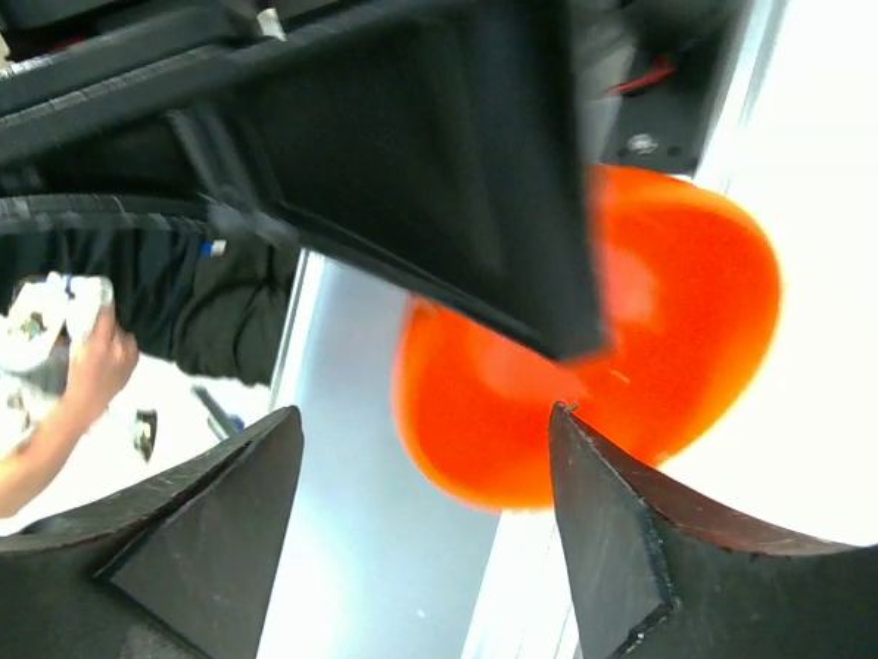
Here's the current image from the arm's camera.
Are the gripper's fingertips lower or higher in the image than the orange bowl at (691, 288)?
Lower.
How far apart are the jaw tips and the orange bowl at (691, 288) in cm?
Approximately 7.9 centimeters.
